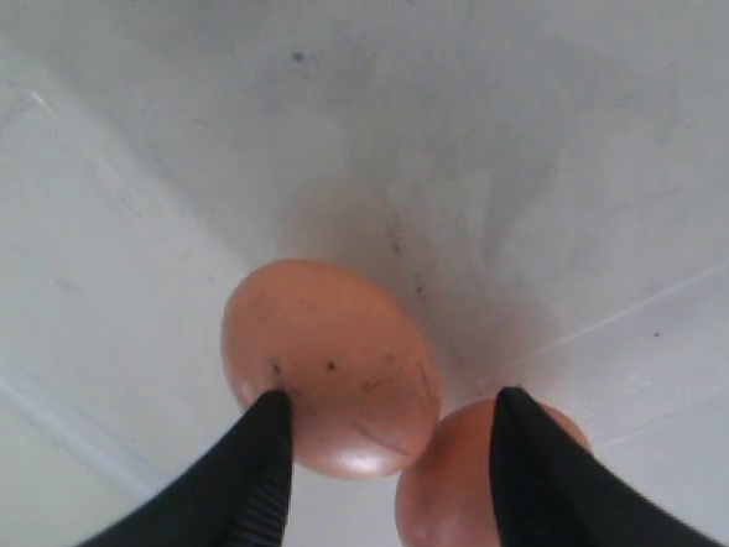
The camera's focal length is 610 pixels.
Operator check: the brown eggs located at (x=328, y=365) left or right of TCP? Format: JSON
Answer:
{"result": "left"}
